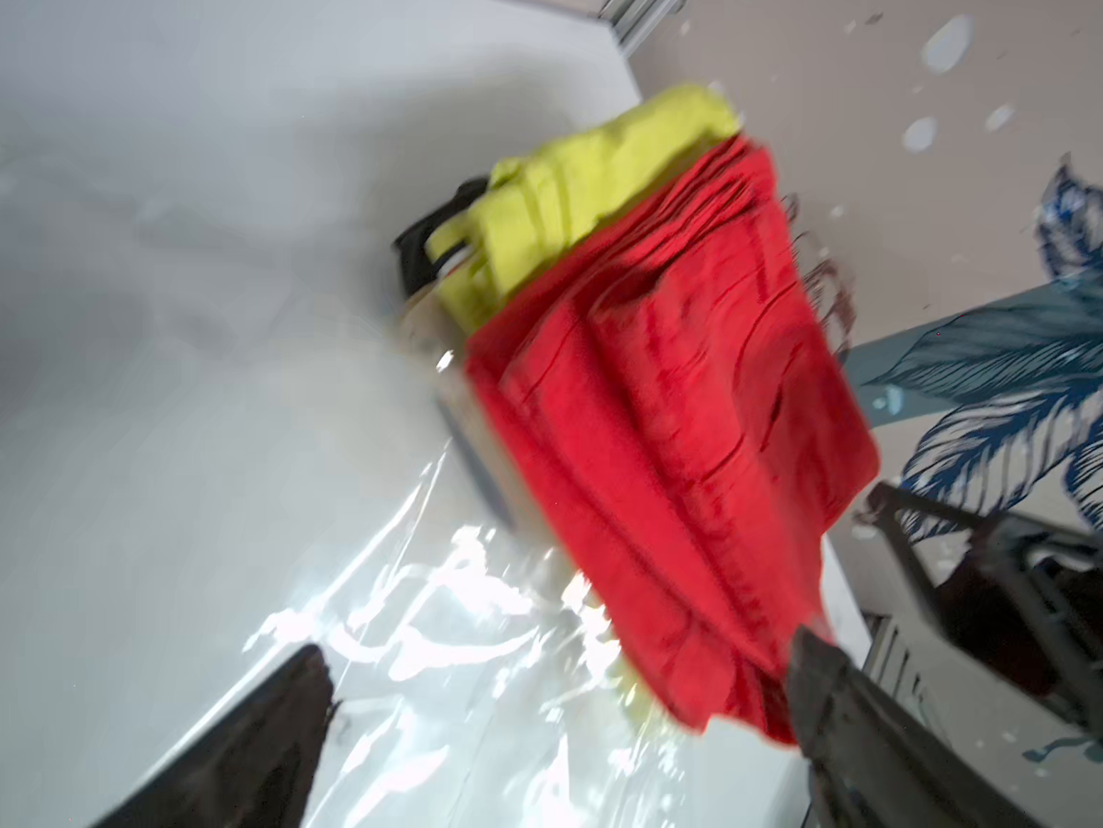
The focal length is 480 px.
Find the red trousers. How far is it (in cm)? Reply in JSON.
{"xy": [666, 399], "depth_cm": 18.6}
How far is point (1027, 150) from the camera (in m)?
0.38
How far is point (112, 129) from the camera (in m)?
0.23
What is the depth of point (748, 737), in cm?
38.0
